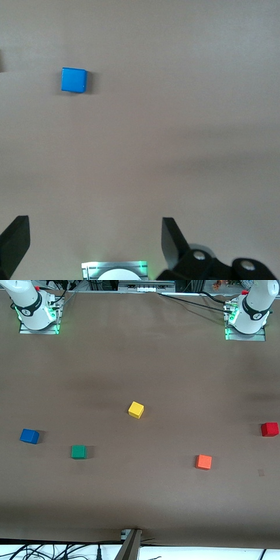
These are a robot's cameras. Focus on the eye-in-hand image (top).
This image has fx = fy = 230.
Question: The blue cube near column 73, row 80: how far in front of the fingers, along the direction the hand points, in centimeters? Answer in a sentence.
Answer: Projected onto the approach axis, the distance from the fingertips to the blue cube near column 73, row 80 comes to 34.6 centimetres.

Question: If I want the fingers aimed exactly at the blue cube near column 73, row 80, how do I shift them without going forward, in centimeters? Answer in a sentence.
Answer: The planar move that aligns the end effector with the blue cube near column 73, row 80 is 7.1 centimetres left and 15.2 centimetres up.

